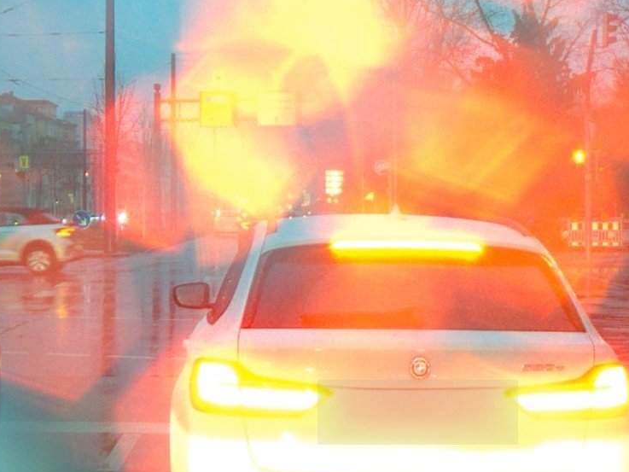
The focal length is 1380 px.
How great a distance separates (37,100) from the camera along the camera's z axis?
48.6 meters

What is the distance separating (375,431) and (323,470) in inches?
9.0

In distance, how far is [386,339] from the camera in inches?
192

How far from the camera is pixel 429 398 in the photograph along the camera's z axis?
192 inches

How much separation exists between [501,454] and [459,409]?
211 millimetres

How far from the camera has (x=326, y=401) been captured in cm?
487

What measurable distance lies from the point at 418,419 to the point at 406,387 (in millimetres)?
118

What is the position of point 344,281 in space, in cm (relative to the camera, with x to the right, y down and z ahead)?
(11, 15, 491)

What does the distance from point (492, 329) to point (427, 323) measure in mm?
230

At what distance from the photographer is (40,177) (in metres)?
48.7

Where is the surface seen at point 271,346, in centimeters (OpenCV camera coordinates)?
(-15, 37, 490)

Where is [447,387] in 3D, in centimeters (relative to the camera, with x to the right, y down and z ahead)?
(47, 51, 489)

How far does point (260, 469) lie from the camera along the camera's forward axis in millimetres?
4811

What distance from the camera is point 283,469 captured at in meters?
4.83

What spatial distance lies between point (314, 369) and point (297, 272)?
1.09ft

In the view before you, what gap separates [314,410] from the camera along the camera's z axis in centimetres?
487

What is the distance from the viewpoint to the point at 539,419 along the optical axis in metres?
4.89

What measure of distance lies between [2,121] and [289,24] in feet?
77.3
